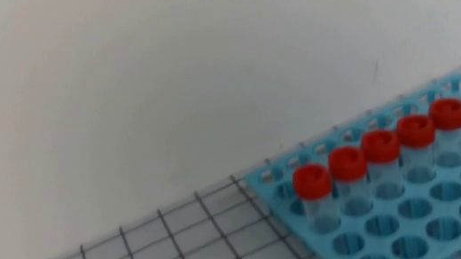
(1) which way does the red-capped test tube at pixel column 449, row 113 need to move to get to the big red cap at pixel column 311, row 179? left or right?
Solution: Left.
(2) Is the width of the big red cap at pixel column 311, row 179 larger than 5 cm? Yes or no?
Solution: No.
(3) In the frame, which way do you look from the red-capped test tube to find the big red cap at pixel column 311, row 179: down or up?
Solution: Down.
